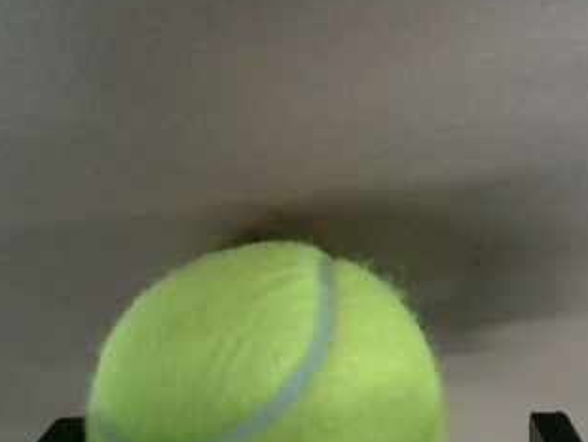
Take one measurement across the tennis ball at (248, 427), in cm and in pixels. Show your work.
Real size ≈ 6.3 cm
Edge pixels: (86, 427), (442, 427)
Size in pixels = 442 - 86 = 356 px
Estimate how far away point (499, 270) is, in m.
0.169
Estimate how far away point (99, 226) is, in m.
0.160
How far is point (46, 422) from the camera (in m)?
0.201
